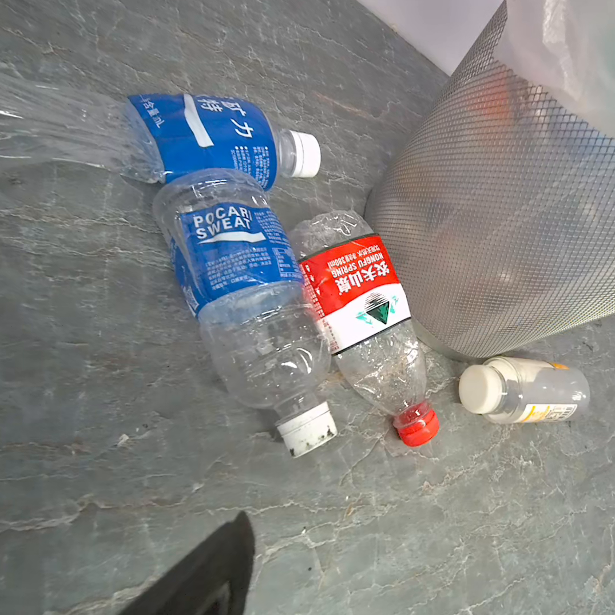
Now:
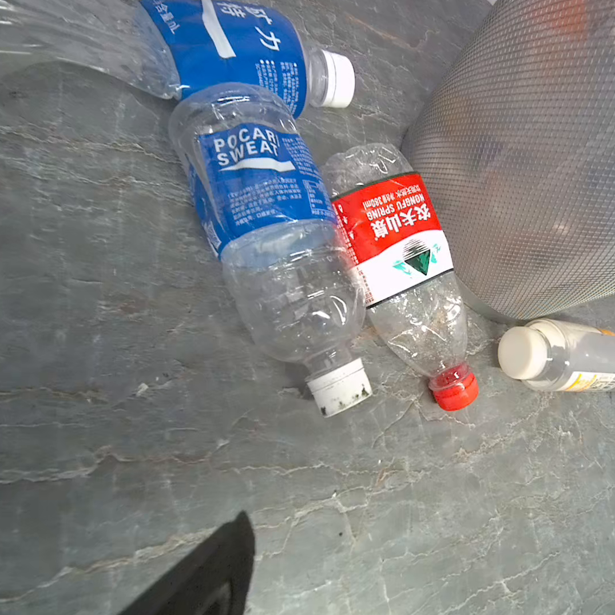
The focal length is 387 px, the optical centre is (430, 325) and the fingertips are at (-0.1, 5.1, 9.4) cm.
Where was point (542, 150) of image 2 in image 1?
[486, 212]
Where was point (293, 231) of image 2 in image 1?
[264, 292]
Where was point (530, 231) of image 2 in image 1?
[480, 279]
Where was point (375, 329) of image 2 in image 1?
[341, 374]
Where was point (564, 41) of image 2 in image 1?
[493, 125]
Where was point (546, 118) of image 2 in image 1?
[487, 185]
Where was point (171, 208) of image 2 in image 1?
[152, 273]
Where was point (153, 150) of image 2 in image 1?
[137, 223]
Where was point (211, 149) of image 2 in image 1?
[191, 225]
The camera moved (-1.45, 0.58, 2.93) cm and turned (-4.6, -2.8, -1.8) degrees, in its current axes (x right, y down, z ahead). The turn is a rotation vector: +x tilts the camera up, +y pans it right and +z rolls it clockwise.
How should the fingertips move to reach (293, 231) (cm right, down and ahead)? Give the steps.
Match in image 1: (264, 292)
Lens distortion: small, but non-square pixels can throw off triangulation
Depth ≈ 19.0 cm
Right of the camera ≈ -6.7 cm
Down from the camera ≈ -4.3 cm
From the fingertips = (right, down, depth) - fingertips = (-6.7, -4.3, 19.0) - (-0.1, 5.1, 9.4) = (-6.6, -9.4, 9.6) cm
Would closing now pinch that exact spot? no
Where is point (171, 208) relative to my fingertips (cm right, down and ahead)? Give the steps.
Match in image 1: (152, 273)
Lens distortion: small, but non-square pixels can throw off triangulation
Depth ≈ 21.4 cm
Right of the camera ≈ -14.4 cm
Down from the camera ≈ -6.1 cm
From the fingertips = (right, down, depth) - fingertips = (-14.4, -6.1, 21.4) - (-0.1, 5.1, 9.4) = (-14.3, -11.2, 12.0) cm
Would closing now pinch that exact spot? no
